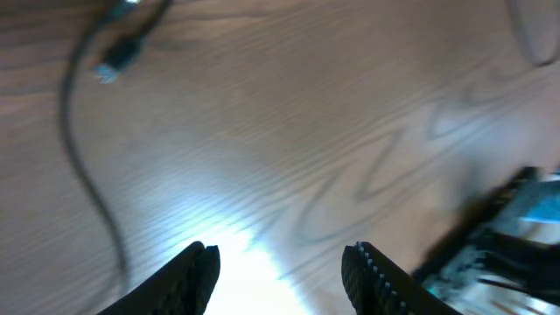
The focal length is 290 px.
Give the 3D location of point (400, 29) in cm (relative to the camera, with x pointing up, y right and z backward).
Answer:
(15.9, 14.6, -35.0)

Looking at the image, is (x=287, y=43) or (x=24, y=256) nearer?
(x=24, y=256)

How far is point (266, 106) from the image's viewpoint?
283 millimetres

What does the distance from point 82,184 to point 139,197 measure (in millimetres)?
42

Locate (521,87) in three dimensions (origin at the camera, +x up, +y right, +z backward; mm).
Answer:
(122, 412, -484)

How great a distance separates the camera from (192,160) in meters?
0.257

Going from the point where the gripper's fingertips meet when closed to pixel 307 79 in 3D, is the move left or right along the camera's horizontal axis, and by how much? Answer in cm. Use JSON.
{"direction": "right", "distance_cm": 2.8}

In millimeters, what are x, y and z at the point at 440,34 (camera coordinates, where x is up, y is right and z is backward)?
(167, 215, -382)

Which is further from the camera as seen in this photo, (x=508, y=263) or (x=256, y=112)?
(x=508, y=263)

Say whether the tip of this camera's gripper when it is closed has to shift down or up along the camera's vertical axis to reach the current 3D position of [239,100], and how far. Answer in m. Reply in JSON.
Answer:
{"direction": "up", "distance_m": 0.088}

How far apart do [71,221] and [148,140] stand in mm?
85

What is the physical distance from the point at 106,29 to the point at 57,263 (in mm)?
186

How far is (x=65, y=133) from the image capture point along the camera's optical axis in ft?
0.699

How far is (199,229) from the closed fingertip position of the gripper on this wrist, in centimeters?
19.0

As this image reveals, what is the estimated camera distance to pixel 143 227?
245 millimetres

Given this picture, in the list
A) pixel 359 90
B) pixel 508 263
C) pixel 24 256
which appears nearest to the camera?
pixel 24 256

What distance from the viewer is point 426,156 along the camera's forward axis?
39.4 centimetres

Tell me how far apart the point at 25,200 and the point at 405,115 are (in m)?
0.394

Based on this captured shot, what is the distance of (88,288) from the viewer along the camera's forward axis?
0.231 metres

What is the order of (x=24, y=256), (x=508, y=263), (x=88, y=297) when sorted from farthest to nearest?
(x=508, y=263), (x=88, y=297), (x=24, y=256)

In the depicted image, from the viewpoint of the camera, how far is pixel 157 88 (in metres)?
0.238

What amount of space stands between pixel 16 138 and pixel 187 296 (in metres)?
0.211

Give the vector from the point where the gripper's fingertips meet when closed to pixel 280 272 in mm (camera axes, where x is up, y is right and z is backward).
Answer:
(-92, -1, -215)

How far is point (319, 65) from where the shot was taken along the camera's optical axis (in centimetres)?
30.5

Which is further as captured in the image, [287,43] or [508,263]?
[508,263]

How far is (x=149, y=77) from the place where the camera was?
9.23 inches

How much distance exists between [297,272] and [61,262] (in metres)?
0.220
